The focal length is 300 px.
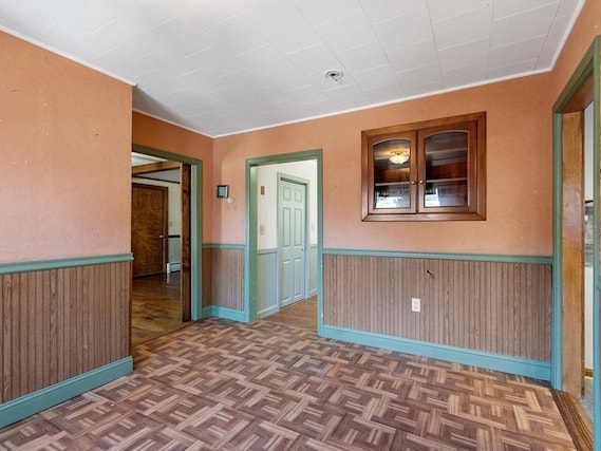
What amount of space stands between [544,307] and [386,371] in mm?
1361

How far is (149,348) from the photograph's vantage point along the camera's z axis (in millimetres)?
3079

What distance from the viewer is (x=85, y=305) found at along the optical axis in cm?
229

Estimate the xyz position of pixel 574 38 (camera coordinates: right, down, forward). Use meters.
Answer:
(1.65, -1.12, 1.80)

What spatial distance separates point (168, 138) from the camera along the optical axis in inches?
141

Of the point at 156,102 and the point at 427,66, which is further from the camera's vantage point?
the point at 156,102

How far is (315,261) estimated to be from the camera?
17.7 feet

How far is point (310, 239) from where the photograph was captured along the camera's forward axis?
16.9ft

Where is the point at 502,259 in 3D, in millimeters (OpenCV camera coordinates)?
(1705, 286, 2535)

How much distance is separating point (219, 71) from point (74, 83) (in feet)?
3.44

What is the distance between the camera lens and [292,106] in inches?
123

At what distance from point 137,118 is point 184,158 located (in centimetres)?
69

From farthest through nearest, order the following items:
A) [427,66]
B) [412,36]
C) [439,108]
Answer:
[439,108] → [427,66] → [412,36]

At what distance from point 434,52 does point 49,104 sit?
2725 mm

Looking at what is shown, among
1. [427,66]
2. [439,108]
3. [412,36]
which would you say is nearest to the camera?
[412,36]

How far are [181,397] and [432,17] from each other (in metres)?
3.01

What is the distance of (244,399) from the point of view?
7.09 ft

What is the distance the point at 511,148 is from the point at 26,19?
3517 mm

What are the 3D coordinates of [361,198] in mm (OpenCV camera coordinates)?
(641, -286, 3147)

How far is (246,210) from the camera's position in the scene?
12.9 ft

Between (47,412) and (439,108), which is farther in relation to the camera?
(439,108)

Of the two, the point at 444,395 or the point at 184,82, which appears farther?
the point at 184,82

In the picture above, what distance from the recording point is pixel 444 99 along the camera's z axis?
2.77 metres
